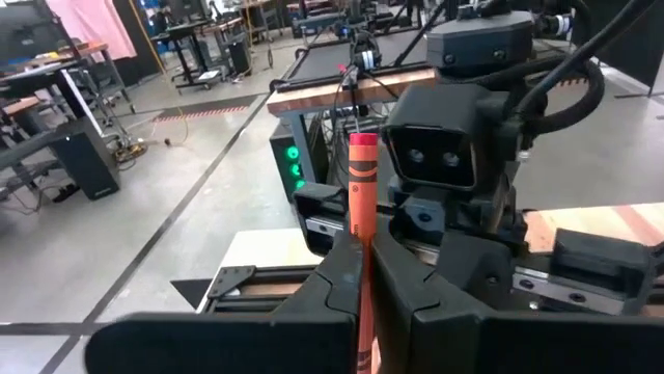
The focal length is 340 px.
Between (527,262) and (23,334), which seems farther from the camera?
(23,334)

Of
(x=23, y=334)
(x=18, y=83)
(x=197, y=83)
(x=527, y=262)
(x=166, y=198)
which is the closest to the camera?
(x=527, y=262)

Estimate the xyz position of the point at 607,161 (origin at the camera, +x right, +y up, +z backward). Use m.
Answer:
(1.716, 0.176, -2.086)

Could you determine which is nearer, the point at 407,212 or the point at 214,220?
the point at 407,212

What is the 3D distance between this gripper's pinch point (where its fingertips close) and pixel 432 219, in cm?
7.5

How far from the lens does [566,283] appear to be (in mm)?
148

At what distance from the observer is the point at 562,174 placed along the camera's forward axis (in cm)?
207.4

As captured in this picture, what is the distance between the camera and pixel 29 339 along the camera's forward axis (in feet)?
5.439

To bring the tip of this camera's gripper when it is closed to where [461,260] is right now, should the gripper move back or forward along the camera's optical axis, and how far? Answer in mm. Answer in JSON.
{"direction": "forward", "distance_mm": 38}

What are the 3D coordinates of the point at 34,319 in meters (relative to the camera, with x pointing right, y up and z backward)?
(-1.594, -0.691, -1.772)

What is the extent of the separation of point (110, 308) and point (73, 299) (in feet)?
0.986

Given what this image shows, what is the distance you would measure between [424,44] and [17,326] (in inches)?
98.79

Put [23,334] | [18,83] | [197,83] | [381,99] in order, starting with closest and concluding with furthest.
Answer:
1. [381,99]
2. [23,334]
3. [18,83]
4. [197,83]

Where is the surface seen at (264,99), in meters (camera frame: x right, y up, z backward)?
(-0.904, 1.164, -4.330)

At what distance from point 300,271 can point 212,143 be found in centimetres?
317.5

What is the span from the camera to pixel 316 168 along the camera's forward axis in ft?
5.628

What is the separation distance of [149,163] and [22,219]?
1.067m

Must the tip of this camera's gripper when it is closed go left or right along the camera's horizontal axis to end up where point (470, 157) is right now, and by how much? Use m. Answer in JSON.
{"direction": "right", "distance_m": 0.052}

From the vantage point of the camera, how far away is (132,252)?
2114mm

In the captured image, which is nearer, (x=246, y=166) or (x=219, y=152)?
(x=246, y=166)

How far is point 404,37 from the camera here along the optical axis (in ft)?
5.998

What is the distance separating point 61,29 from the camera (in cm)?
324.7

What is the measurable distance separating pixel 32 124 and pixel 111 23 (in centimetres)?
273.3

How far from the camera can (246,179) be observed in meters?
2.635

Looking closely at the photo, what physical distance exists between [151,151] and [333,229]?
3.886 m

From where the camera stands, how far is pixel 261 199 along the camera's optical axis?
234.1 cm

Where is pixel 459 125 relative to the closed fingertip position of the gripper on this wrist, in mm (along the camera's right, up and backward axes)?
(43, 46, -33)
